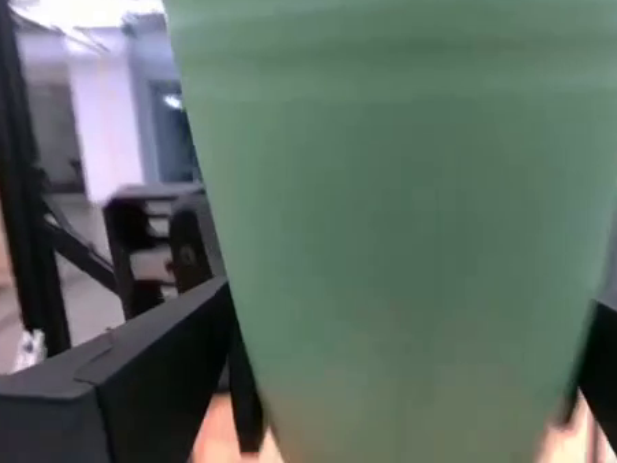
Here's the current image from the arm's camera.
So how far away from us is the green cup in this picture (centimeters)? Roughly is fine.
5cm
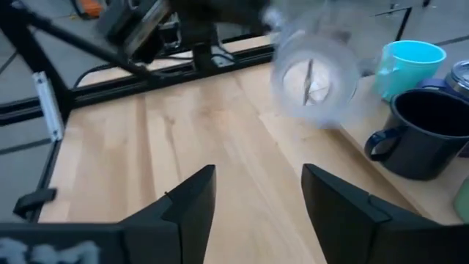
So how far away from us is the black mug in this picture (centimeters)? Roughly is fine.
28cm
